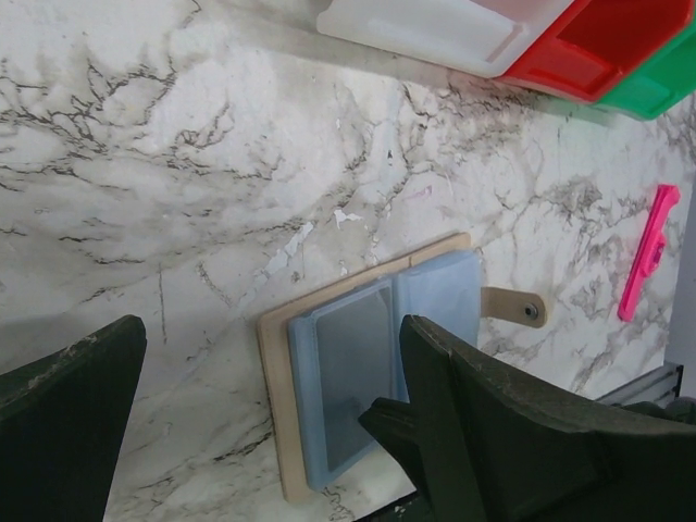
- Tell me if the gripper is on the right or left side of the grey card as shown in the photo.
- left
- Is the direct distance between the holder near column 277, row 359 and the gripper's fingertips at most 200 millimeters? (Y/N)
- Y
- Hey, if I nudge the gripper 50 millimeters forward, are the fingertips going to end up past the grey card? (Y/N)
- Y
